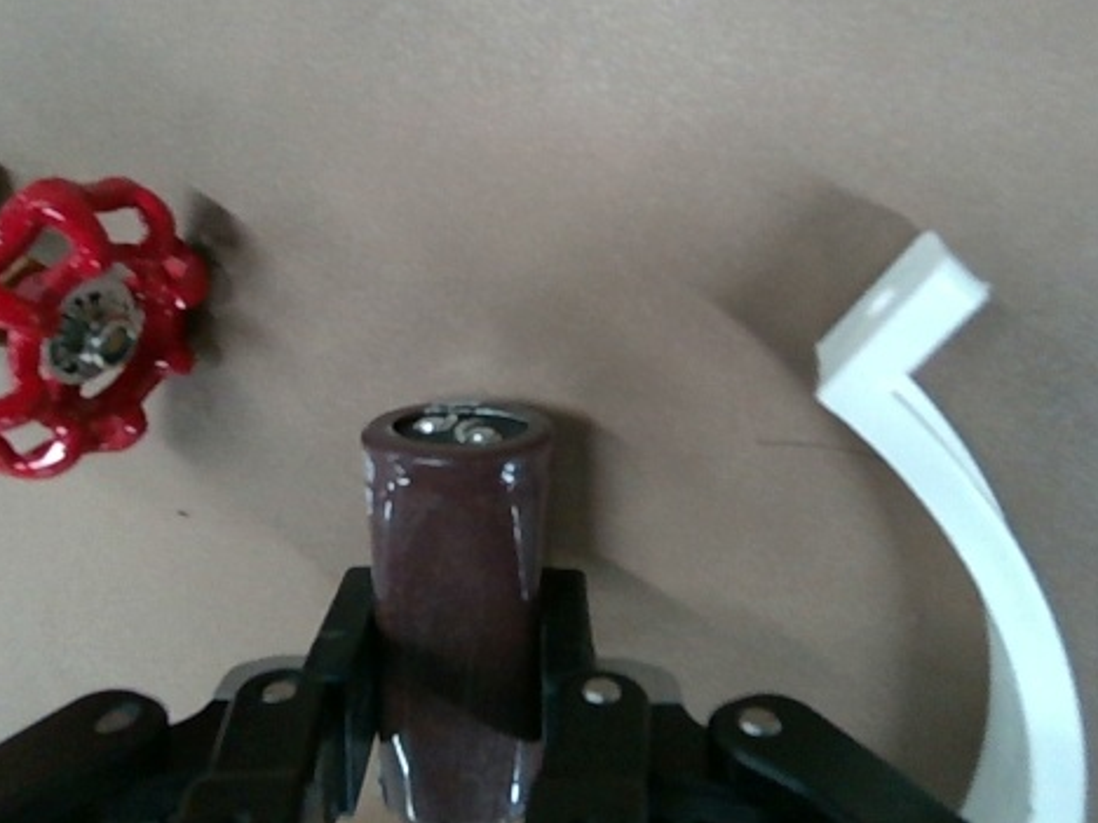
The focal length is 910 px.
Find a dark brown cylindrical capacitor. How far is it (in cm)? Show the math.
Location: (458, 617)
Edges: (376, 616), (538, 616)
Size in pixels = 538 - 376 = 162 px
Real size ≈ 2.4 cm
Depth = focal length · real size / size in pixels = 910 · 2.4 / 162 = 13.5 cm
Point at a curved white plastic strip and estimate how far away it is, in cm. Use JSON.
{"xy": [984, 559], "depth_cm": 12.4}
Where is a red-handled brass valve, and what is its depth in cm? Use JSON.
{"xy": [55, 322], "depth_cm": 13.3}
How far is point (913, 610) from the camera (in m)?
0.151
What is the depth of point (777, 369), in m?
0.148
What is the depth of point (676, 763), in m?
0.110
